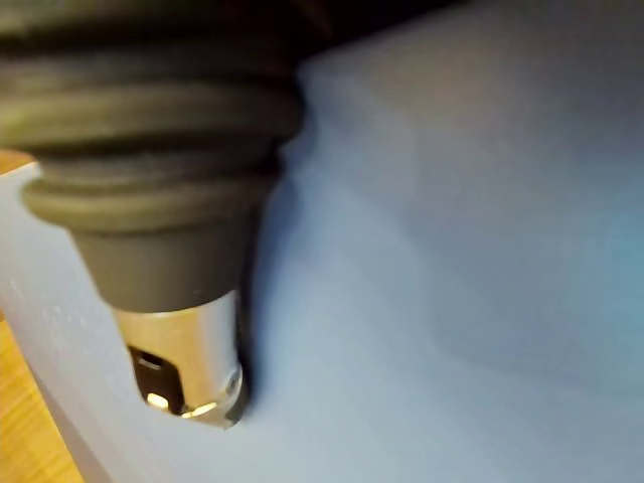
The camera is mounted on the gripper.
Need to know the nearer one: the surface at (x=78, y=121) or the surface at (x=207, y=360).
The surface at (x=78, y=121).
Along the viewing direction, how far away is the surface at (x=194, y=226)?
Around 83 millimetres.
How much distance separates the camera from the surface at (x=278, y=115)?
Around 76 millimetres.
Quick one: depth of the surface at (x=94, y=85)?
Around 62 millimetres.
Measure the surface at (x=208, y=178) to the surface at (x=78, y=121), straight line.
Around 28 millimetres.
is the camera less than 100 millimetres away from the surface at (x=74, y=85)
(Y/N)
Y.
